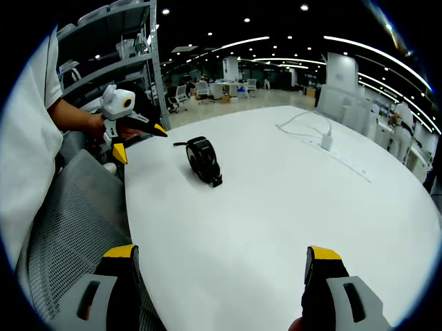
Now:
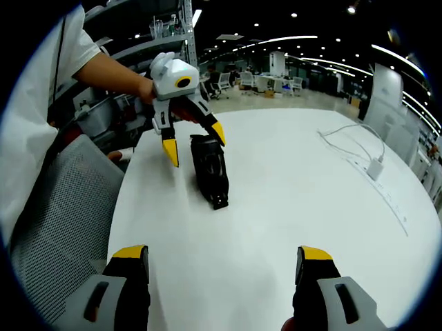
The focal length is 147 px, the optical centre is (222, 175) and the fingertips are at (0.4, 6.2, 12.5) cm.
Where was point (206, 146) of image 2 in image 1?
[194, 145]
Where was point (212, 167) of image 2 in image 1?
[209, 157]
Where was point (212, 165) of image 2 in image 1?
[209, 155]
